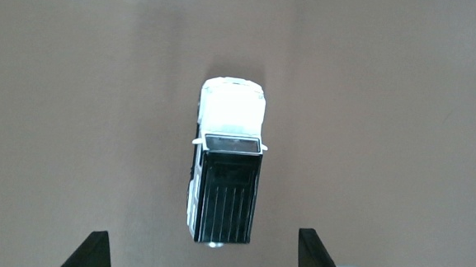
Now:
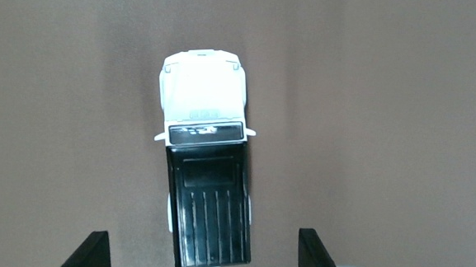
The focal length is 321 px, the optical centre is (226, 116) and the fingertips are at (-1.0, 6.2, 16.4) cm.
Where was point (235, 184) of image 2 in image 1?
[249, 185]
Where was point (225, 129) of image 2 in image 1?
[246, 143]
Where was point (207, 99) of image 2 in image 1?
[236, 117]
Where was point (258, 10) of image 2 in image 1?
[281, 53]
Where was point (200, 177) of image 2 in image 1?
[225, 176]
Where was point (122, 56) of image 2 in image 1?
[170, 71]
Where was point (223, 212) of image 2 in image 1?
[237, 204]
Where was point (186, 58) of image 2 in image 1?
[224, 84]
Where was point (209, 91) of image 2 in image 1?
[238, 111]
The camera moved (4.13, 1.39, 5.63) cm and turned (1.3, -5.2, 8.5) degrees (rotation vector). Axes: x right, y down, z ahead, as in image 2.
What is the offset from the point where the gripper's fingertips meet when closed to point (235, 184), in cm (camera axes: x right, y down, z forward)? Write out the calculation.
Same point in image 1: (249, 185)
Lens distortion: small
Corrected for the turn = (249, 185) rotated by (-1.3, 5.2, -8.5) degrees = (289, 187)
Shift in x = 289 − 235 = 54 px
Pixels from centre = 289 − 226 = 63 px
Depth = (focal length × move right − pixels from centre × move ahead) ÷ shift = (321 × 4.13 − 63 × 5.63) ÷ 54 = (1325.73 − 354.69) ÷ 54 = 971.04 ÷ 54 = 18.0 cm
Right of the camera = (x − centre x) × depth ÷ focal length = (235 − 226) × 18.0 ÷ 321 = 0.5 cm
Down from the camera = (y − centre y) × depth ÷ focal length = (184 − 116) × 18.0 ÷ 321 = 3.8 cm
Offset = (right, down, depth) − fingertips = (0.5, 3.8, 18.0) − (-1.0, 6.2, 16.4) = (1.5, -2.4, 1.6) cm
If I closed now, would that point be between the fingertips? no
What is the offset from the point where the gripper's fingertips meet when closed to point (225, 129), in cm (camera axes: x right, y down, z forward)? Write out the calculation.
Same point in image 1: (246, 143)
Lens distortion: small
Corrected for the turn = (246, 143) rotated by (-1.3, 5.2, -8.5) degrees = (280, 145)
Shift in x = 280 − 225 = 55 px
Pixels from centre = 280 − 226 = 54 px
Depth = (focal length × move right − pixels from centre × move ahead) ÷ shift = (321 × 4.13 − 54 × 5.63) ÷ 55 = (1325.73 − 304.02) ÷ 55 = 1021.71 ÷ 55 = 18.6 cm
Right of the camera = (x − centre x) × depth ÷ focal length = (225 − 226) × 18.6 ÷ 321 = -0.1 cm
Down from the camera = (y − centre y) × depth ÷ focal length = (129 − 116) × 18.6 ÷ 321 = 0.8 cm
Offset = (right, down, depth) − fingertips = (-0.1, 0.8, 18.6) − (-1.0, 6.2, 16.4) = (0.9, -5.4, 2.2) cm
If I closed now, would that point be between the fingertips? no
